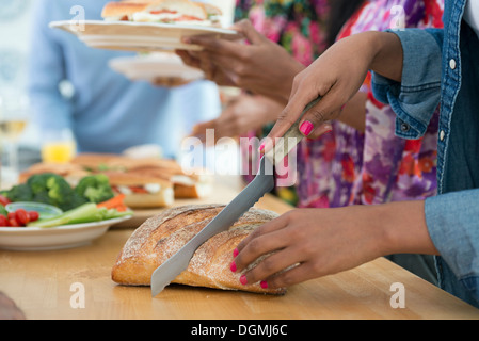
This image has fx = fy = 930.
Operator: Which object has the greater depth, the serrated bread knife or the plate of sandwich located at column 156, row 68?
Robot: The plate of sandwich.
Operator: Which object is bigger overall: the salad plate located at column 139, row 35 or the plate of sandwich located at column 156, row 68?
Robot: The salad plate.
